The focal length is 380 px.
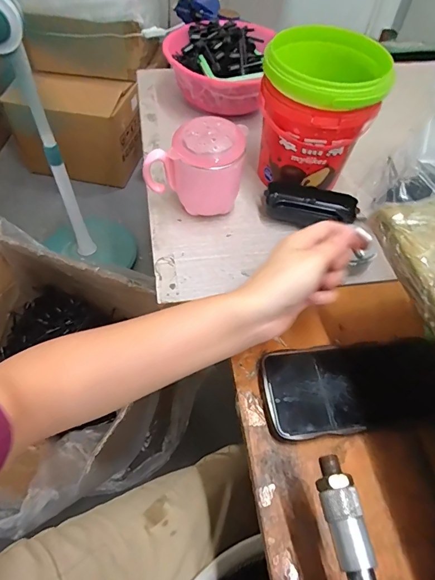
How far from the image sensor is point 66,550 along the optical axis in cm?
37.8

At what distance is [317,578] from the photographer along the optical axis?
26.8cm

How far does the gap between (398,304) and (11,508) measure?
1.890 feet

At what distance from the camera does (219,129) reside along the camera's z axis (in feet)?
1.325

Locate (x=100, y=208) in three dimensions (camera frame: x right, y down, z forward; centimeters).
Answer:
(-48.7, -33.8, 157.9)

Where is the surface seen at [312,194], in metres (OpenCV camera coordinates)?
(0.120, -0.121, 0.480)

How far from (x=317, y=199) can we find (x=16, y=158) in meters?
1.473

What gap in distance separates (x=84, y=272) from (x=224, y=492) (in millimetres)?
493

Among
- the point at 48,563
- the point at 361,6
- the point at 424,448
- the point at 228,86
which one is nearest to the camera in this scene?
the point at 424,448

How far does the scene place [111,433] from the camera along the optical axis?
56.9 centimetres

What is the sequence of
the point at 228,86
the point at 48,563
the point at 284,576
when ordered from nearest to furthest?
the point at 284,576
the point at 48,563
the point at 228,86

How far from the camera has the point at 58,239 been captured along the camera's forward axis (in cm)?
130.4

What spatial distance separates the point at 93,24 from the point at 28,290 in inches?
39.22

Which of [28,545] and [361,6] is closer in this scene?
[28,545]

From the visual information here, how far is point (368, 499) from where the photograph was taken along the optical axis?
29.9 centimetres

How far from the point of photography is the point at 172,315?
0.294 m

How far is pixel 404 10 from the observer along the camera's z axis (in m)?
1.475

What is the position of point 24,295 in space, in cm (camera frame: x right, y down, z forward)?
(-48.1, 1.3, 94.5)

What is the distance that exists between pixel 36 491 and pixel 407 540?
1.569 ft

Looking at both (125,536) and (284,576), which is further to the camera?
(125,536)

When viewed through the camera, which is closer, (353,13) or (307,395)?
(307,395)

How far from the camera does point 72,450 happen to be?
2.067 feet

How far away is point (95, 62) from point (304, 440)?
1536mm
